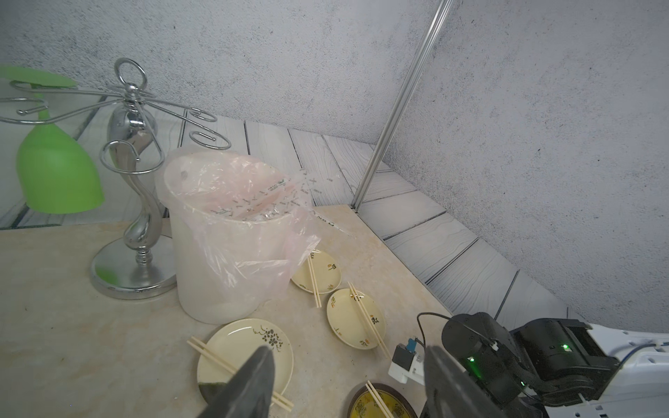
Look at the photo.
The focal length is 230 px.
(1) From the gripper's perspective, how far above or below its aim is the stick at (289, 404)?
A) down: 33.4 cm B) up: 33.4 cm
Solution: A
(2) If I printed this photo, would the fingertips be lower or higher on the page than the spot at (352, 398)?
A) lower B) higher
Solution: B
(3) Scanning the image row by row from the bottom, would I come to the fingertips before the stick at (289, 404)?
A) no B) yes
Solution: A
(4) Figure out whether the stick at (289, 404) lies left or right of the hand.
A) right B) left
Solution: B
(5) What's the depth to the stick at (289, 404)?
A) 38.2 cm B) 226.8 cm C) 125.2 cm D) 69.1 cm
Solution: A
